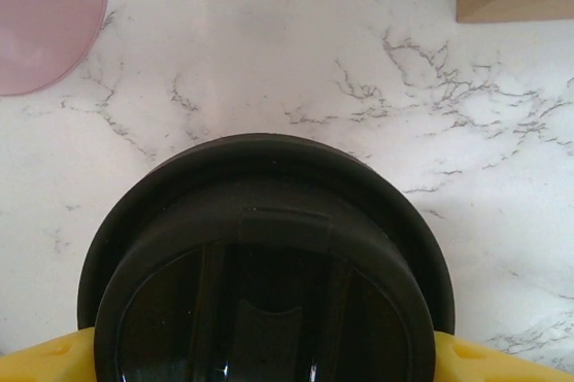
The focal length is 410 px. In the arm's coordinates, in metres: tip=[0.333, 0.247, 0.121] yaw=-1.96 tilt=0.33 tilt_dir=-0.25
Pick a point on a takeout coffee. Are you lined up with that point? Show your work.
Takeout coffee: pixel (265, 308)
Going straight down, the gripper lands at: (261, 352)
Gap right in the image ≈ 0.002 m
Gap up in the image ≈ 0.015 m
Image right, in the arm's axes = (cos(yaw), sin(yaw)) = (cos(-1.96), sin(-1.96)) = (-0.379, -0.925)
Image up, in the arm's axes = (-sin(yaw), cos(yaw)) = (0.925, -0.379)
Move = gap right * image right + gap up * image up = 0.002 * (-0.379, -0.925) + 0.015 * (0.925, -0.379) = (0.013, -0.008) m
Target = tip + move = (0.333, 0.247) + (0.013, -0.008) = (0.346, 0.239) m
Distance to move = sqrt(0.013^2 + (-0.008)^2) = 0.015 m
Lined up (within 0.02 m)? 0.015 < 0.02, so yes
